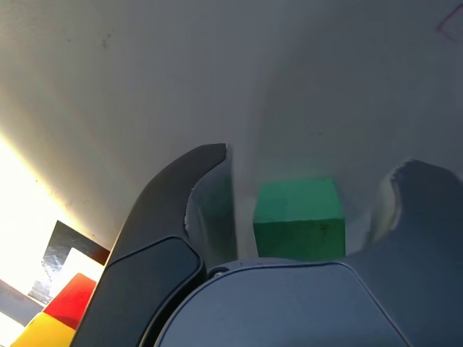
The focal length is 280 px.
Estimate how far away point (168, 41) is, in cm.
13.7
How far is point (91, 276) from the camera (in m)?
0.22
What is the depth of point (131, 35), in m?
0.14
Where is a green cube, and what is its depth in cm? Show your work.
Location: (298, 223)
Endpoints: (253, 223), (343, 218)
Apparent span = √((343 - 253)² + (223 - 218)²) = 90 px
True span ≈ 3.9 cm
Distance = focal length × true span / apparent span = 280 × 3.9 / 90 = 12.1 cm
